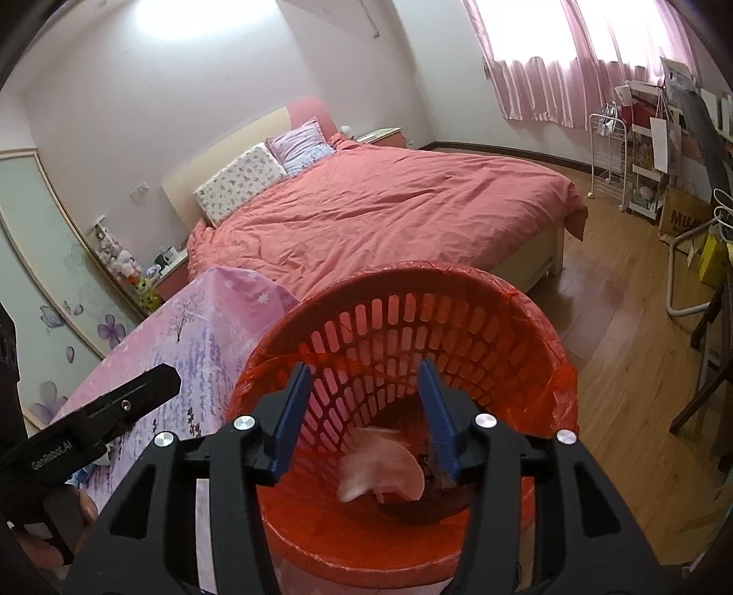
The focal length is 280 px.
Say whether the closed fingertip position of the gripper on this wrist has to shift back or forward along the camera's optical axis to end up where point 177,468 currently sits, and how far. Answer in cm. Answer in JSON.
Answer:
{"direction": "back", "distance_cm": 7.6}

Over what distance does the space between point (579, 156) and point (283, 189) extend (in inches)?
85.02

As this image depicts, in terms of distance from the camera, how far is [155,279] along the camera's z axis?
65.14 inches

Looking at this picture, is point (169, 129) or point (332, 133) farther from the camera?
point (332, 133)

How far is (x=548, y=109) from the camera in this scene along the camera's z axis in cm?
135.0

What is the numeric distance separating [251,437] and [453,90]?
2835 mm

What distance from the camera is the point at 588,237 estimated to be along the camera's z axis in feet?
3.47

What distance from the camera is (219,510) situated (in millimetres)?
42

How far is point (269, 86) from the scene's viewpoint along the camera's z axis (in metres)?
1.69

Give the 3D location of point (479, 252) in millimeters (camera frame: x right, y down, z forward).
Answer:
(269, -106, 633)

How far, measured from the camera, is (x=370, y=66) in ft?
6.43

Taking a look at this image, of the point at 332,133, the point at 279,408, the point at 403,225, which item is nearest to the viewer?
the point at 279,408

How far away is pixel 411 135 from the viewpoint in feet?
8.22

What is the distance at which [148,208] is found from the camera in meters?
1.63

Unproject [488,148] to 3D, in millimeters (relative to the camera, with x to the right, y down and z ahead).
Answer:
(1120, -1375, 2166)

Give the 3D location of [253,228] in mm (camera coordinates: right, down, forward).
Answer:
(-602, -367, 1382)

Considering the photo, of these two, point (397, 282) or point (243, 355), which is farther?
point (243, 355)

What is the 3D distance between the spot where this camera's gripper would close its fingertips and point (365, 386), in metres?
0.23

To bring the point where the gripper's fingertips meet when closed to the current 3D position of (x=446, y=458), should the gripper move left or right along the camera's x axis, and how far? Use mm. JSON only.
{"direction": "right", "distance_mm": 23}

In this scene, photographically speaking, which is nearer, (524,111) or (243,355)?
(243,355)

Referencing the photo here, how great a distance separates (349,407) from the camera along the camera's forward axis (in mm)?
339

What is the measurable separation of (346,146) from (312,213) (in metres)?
1.04

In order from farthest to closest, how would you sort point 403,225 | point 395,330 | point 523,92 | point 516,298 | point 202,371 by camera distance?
point 523,92, point 403,225, point 395,330, point 202,371, point 516,298

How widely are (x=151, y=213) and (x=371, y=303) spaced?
226.6 cm

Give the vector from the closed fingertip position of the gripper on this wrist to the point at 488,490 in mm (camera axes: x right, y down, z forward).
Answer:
(27, 8, -80)

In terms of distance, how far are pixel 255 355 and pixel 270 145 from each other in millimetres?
2083

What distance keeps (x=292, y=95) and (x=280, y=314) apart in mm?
2164
